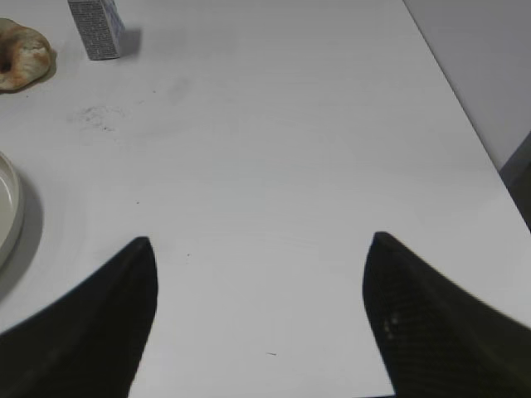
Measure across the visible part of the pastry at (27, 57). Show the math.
Physical span ≈ 7.1 cm
Endpoints: (27, 26), (27, 86)
Span in pixels = 86 − 26 = 60 px
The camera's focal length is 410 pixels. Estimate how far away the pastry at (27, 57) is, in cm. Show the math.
Distance = focal length × physical span / span in pixels = 410 × 7.1 / 60 = 48.5 cm
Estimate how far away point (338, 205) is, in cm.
37.6
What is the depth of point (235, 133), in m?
0.440
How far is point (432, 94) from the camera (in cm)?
46.9
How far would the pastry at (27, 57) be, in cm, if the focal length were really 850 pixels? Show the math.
Distance = focal length × physical span / span in pixels = 850 × 7.1 / 60 = 100.6 cm
